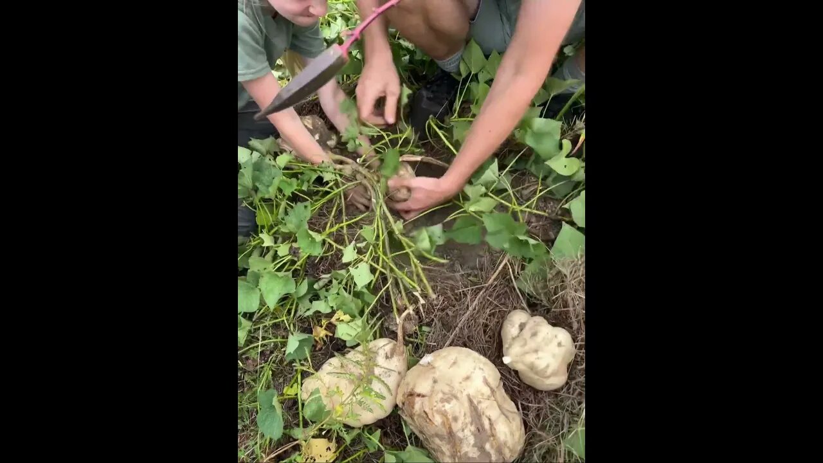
To fit around the green leaf @ (270,415), the fingers should spread 4.7 cm.
The depth of the green leaf @ (270,415) is 92.6 cm.
As the crow flies, the metal blade @ (307,81) to the green leaf @ (270,415) is 59.5 cm.
